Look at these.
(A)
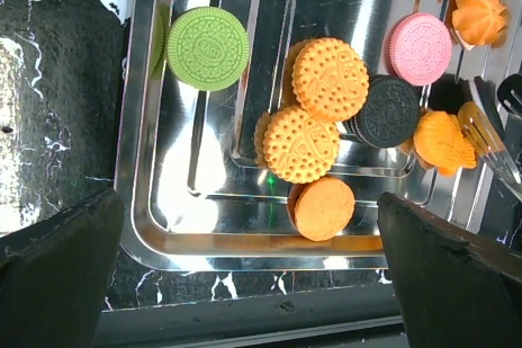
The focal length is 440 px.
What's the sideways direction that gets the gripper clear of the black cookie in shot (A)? left
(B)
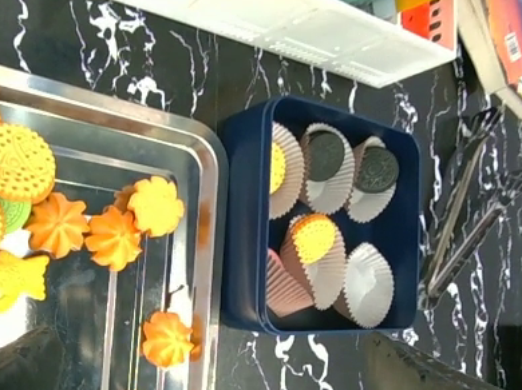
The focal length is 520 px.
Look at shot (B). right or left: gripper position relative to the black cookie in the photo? left
